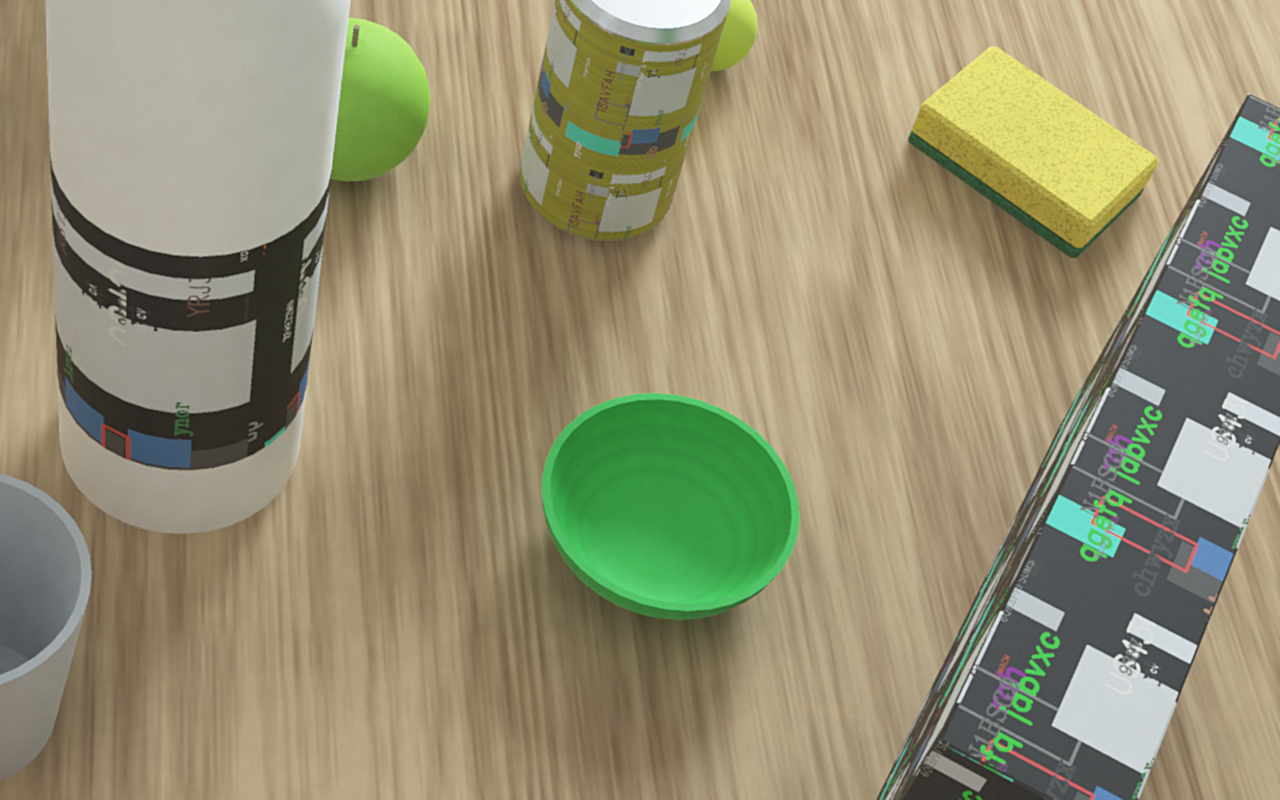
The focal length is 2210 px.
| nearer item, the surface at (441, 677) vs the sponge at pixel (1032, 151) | The surface at (441, 677). |
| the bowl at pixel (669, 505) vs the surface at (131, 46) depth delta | 9 inches. |
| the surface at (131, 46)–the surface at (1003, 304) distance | 18 inches. |
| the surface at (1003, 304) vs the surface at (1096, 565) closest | The surface at (1096, 565). |
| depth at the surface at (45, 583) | 28 inches. |
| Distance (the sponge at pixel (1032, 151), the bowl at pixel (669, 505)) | 10 inches. |
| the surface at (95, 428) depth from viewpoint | 30 inches. |
